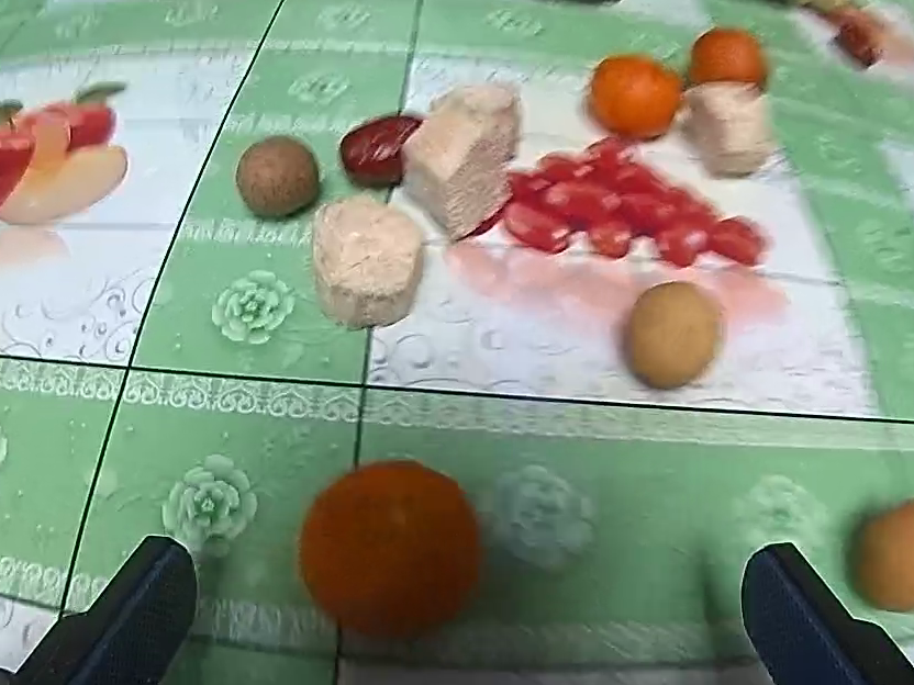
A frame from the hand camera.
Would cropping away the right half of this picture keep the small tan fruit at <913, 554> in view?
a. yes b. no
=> b
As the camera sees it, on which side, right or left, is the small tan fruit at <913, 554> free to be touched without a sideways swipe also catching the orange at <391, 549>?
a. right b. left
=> a
